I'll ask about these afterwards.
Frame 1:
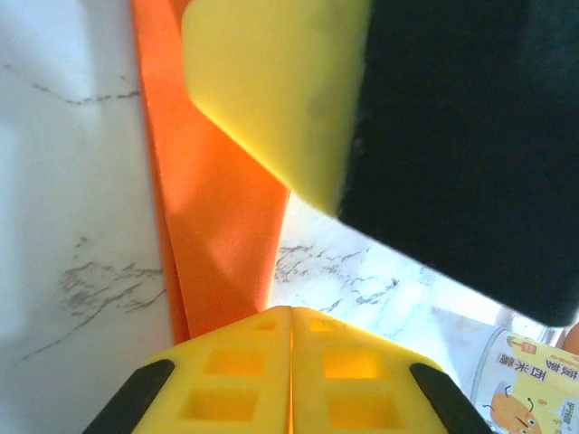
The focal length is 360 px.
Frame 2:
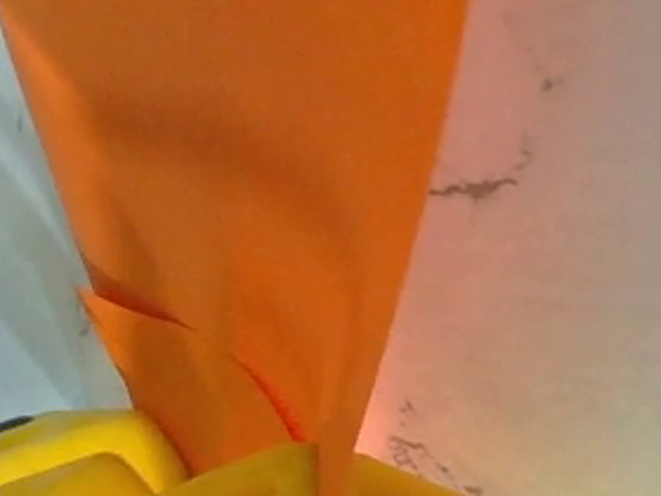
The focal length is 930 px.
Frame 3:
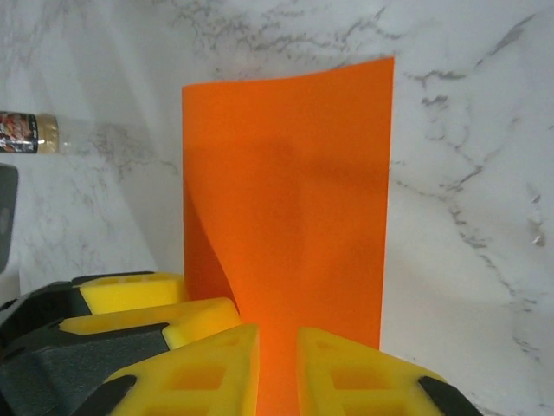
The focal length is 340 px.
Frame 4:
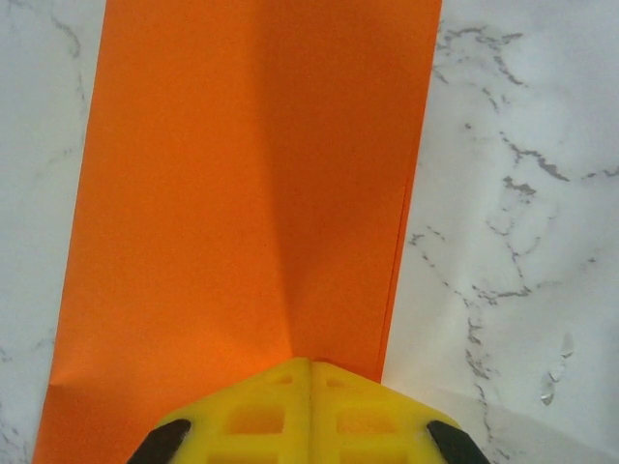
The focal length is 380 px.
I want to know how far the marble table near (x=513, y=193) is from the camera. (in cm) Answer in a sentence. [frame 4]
From the look of it, the marble table near (x=513, y=193) is 8.3 cm from the camera.

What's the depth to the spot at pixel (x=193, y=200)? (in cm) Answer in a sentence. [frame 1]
Along the camera's viewing axis, the spot at pixel (x=193, y=200) is 7.9 cm out.

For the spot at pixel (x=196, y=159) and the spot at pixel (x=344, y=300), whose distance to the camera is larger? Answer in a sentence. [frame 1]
Seen from the camera, of the spot at pixel (x=196, y=159) and the spot at pixel (x=344, y=300) the further one is the spot at pixel (x=344, y=300).

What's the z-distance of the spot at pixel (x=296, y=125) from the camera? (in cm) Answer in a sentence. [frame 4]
Relative to the camera, the spot at pixel (x=296, y=125) sits at a depth of 9.7 cm.

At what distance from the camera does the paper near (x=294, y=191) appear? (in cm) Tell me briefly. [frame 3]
The paper near (x=294, y=191) sits 13.1 cm from the camera.

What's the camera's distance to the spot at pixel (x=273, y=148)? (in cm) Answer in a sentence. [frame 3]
From the look of it, the spot at pixel (x=273, y=148) is 13.6 cm from the camera.

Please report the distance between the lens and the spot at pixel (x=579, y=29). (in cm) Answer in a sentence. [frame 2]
Along the camera's viewing axis, the spot at pixel (x=579, y=29) is 6.5 cm out.

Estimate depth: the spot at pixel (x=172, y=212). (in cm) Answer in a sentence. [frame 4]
The camera depth at the spot at pixel (x=172, y=212) is 10.7 cm.

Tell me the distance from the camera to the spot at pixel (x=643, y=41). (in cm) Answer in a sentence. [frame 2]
The spot at pixel (x=643, y=41) is at a depth of 6.1 cm.

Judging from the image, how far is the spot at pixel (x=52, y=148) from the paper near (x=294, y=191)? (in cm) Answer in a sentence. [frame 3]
The distance from the spot at pixel (x=52, y=148) to the paper near (x=294, y=191) is 29.4 cm.

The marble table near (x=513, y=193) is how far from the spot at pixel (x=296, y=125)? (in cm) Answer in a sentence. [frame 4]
A string stretched from the spot at pixel (x=296, y=125) to the marble table near (x=513, y=193) would measure 5.3 cm.

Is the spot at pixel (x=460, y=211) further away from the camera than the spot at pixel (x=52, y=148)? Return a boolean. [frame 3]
False

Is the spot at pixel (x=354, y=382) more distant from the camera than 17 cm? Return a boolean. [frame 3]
False

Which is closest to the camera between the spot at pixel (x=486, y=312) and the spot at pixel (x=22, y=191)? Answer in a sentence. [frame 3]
Between the spot at pixel (x=486, y=312) and the spot at pixel (x=22, y=191), the one closer to the camera is the spot at pixel (x=486, y=312).

